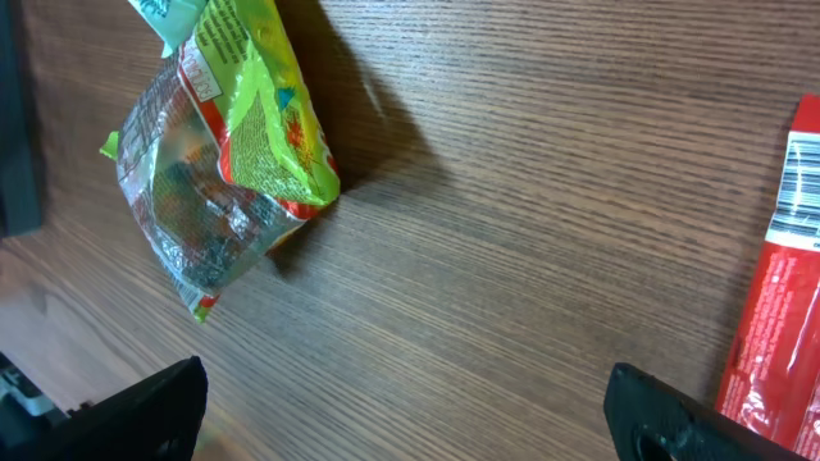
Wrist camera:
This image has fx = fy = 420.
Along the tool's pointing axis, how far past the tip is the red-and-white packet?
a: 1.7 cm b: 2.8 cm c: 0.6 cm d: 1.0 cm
b
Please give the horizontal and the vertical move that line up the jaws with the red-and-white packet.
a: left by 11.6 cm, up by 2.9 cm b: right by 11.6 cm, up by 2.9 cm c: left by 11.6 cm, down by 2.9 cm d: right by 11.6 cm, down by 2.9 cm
d
